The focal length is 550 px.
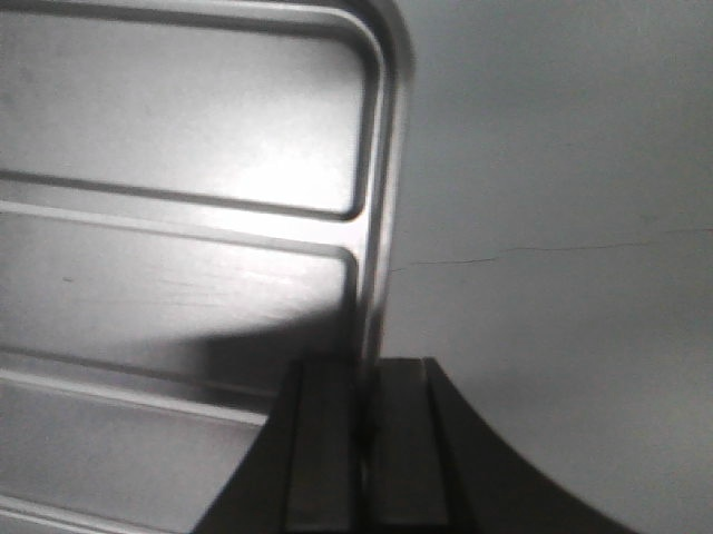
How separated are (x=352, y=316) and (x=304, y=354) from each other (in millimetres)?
13

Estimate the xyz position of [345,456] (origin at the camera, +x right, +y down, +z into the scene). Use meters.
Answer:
(-0.002, 0.031, 0.082)

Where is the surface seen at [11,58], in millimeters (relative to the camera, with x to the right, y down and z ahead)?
(-72, -40, 115)

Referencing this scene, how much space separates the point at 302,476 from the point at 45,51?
9.9cm

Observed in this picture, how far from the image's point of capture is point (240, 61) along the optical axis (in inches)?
4.63

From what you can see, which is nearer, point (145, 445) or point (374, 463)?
point (374, 463)

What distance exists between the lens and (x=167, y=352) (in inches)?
4.31

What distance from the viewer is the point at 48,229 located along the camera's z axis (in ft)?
0.387

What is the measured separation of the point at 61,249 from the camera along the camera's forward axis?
0.377 ft

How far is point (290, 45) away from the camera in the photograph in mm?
114

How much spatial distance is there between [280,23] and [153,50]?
0.084 feet

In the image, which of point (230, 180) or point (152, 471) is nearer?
point (230, 180)

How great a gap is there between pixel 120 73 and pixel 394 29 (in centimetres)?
5.5

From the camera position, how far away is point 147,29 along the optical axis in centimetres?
10.9

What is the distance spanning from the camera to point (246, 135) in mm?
99

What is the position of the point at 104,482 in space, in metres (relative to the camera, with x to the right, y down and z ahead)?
(-0.060, 0.056, 0.133)

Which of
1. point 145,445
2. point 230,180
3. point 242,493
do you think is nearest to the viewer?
point 242,493

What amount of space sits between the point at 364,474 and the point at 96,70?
9.3 centimetres

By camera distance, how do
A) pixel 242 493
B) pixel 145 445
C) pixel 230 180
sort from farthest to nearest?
1. pixel 145 445
2. pixel 230 180
3. pixel 242 493

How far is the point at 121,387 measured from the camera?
0.376 ft

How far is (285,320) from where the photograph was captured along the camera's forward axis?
108 mm

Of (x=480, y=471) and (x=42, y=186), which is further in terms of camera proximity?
(x=42, y=186)
